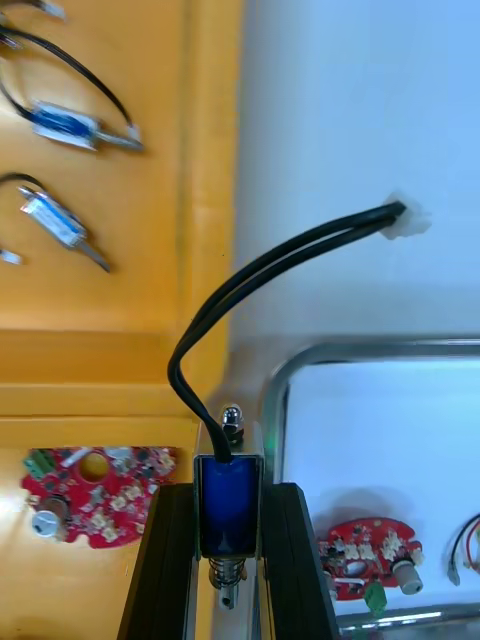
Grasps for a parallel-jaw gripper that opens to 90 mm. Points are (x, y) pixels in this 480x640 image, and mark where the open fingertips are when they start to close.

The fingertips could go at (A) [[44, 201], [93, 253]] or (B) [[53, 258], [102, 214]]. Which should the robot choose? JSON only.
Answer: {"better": "B", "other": "too_narrow"}

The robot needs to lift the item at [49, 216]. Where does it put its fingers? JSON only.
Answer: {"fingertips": [[45, 250], [93, 205]]}

